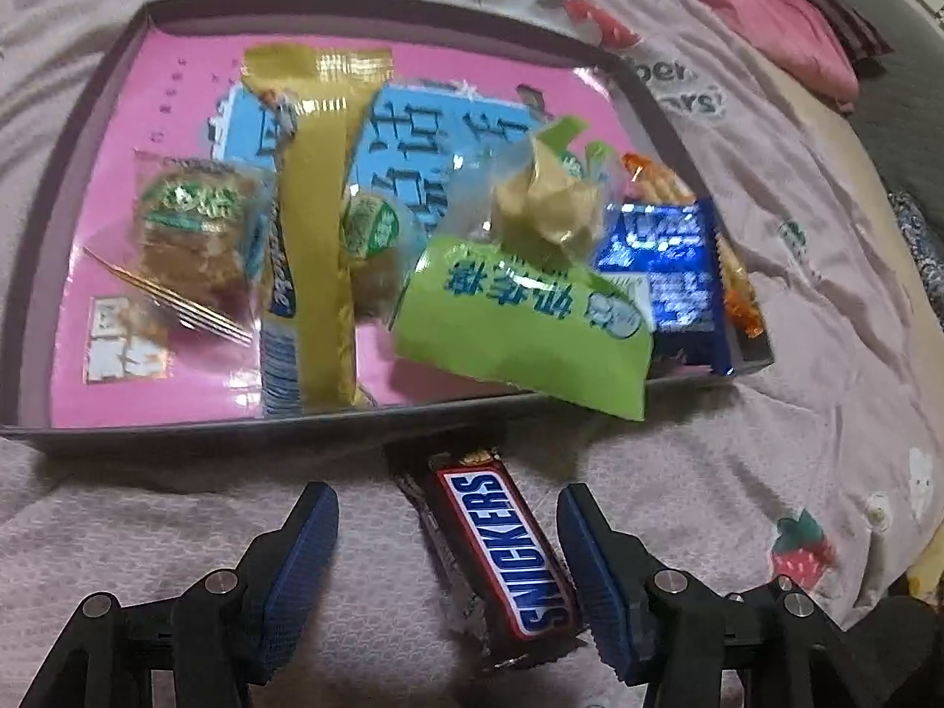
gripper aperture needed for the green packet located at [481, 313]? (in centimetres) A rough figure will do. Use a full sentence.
To grasp the green packet located at [481, 313], the gripper must open about 3 centimetres.

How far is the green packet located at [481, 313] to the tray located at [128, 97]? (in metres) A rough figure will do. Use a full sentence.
A straight line from the green packet located at [481, 313] to the tray located at [128, 97] would be 0.20 metres long.

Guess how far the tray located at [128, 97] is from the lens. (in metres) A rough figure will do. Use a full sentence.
The estimated depth of the tray located at [128, 97] from the camera is 0.14 metres.

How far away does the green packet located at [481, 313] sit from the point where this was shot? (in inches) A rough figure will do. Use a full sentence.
The depth of the green packet located at [481, 313] is 5 inches.

